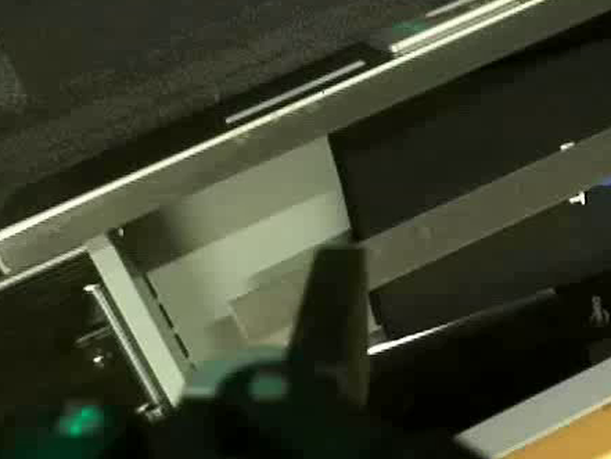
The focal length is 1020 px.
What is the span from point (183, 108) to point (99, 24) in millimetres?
147

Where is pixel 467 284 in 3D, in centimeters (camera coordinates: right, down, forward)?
(8.4, 2.9, 52.0)

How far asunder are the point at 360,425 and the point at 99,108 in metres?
1.312

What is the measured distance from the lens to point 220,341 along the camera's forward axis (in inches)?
21.23

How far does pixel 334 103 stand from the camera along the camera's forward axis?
0.477 m

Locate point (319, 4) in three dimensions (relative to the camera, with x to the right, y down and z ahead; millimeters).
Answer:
(22, -300, 1375)

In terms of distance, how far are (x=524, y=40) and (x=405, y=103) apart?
6.6 cm

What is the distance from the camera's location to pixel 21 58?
53.02 inches

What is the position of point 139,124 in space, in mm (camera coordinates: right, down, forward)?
(-213, -138, 1388)

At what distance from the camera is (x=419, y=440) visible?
9.6 cm

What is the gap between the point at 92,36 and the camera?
53.15 inches

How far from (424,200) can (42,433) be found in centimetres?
41.4

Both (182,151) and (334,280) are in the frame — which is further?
(182,151)

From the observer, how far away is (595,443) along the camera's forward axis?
1.446ft

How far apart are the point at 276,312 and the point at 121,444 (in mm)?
433

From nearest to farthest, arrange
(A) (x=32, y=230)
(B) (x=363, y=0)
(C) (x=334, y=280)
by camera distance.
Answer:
(C) (x=334, y=280) → (A) (x=32, y=230) → (B) (x=363, y=0)

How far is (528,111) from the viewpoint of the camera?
1.684 ft

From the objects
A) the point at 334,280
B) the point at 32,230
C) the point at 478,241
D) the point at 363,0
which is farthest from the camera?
the point at 363,0

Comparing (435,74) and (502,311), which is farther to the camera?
(502,311)

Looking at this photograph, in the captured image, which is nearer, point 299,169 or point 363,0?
point 299,169

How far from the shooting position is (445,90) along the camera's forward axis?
1.655 feet

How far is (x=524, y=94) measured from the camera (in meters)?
0.512

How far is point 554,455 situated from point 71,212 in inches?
9.39
